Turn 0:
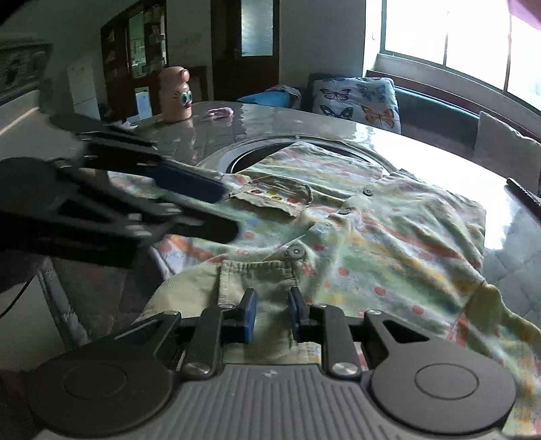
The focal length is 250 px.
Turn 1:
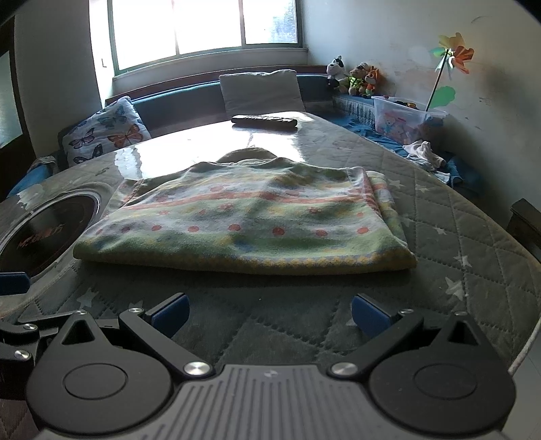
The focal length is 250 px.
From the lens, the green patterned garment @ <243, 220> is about 0.209 meters away.
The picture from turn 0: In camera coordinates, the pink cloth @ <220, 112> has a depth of 0.601 meters.
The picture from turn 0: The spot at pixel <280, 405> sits 0.044 meters from the camera.
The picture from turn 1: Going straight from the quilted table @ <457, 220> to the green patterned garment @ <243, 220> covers 0.235 meters.
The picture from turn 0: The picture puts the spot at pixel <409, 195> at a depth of 0.298 meters.
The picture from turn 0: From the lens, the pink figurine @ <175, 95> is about 0.541 meters away.
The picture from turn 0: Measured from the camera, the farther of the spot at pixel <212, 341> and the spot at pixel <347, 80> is the spot at pixel <347, 80>.
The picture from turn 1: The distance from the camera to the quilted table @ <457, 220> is 0.229 meters.
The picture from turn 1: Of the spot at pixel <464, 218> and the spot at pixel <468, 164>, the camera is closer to the spot at pixel <464, 218>.
